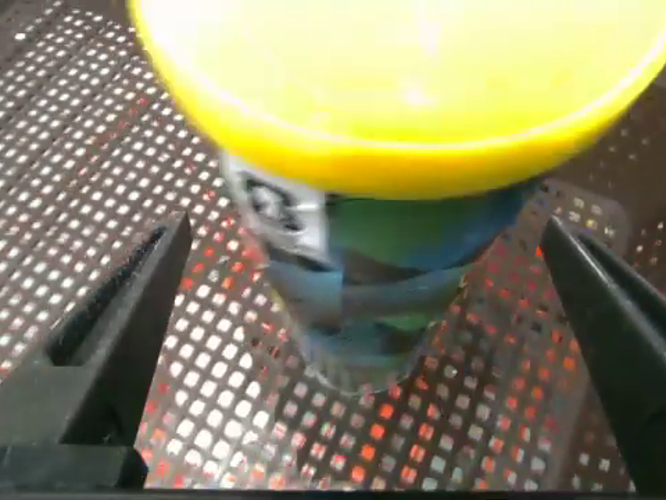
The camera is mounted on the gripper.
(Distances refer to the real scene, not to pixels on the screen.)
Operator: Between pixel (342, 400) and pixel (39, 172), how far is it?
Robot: 254 mm
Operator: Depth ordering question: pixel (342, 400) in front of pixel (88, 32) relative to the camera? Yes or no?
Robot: Yes
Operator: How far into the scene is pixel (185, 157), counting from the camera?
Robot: 305 mm
